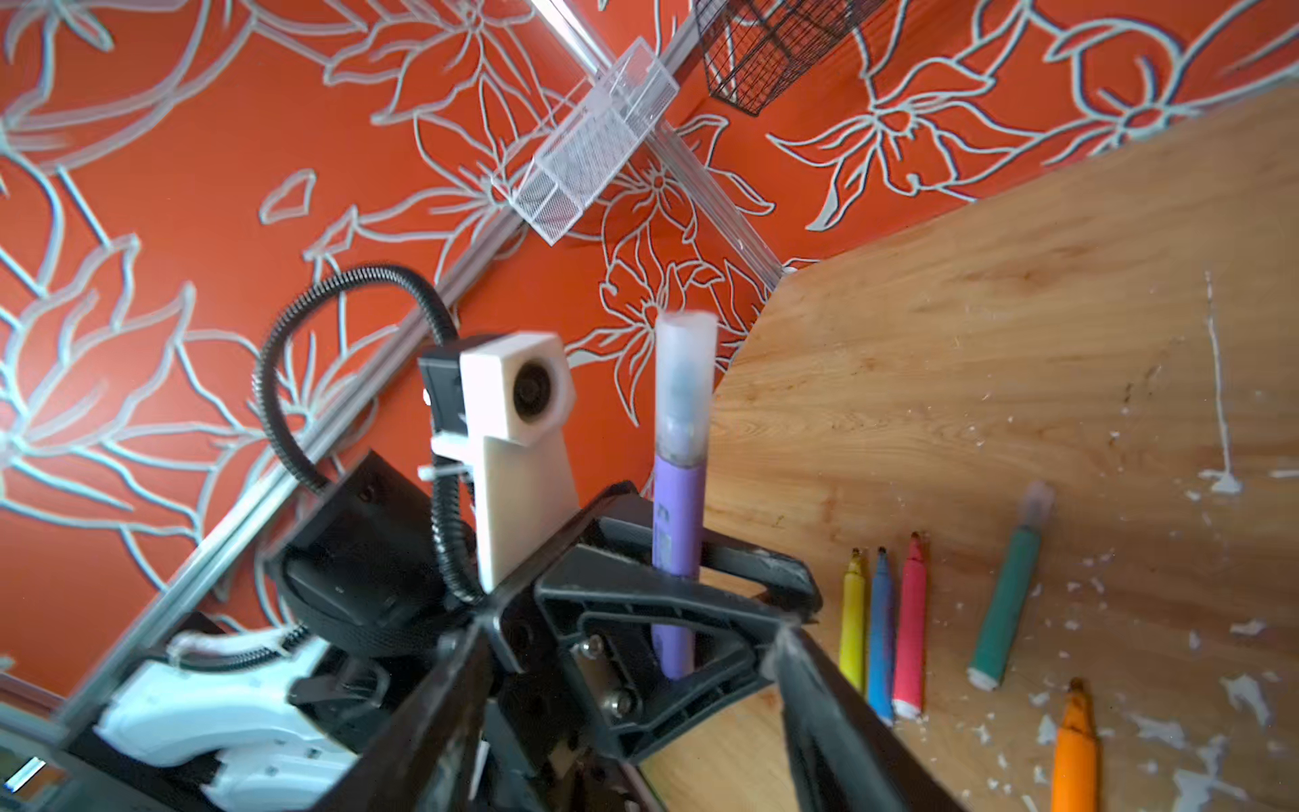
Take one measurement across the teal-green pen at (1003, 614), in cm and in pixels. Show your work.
Physical span ≈ 13.7 cm
Edge pixels: (980, 688), (1046, 483)
Apparent span = √((1046 - 980)² + (688 - 483)²) = 215 px
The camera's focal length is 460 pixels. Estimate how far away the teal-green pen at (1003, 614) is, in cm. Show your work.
Distance from the camera = focal length × physical span / apparent span = 460 × 13.7 / 215 = 29.3 cm
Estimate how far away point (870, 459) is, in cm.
44.9
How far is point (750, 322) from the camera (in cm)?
90.1
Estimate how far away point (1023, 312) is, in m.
0.418
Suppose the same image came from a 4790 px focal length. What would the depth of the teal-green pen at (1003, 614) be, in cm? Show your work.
Distance from the camera = focal length × physical span / apparent span = 4790 × 13.7 / 215 = 305.2 cm
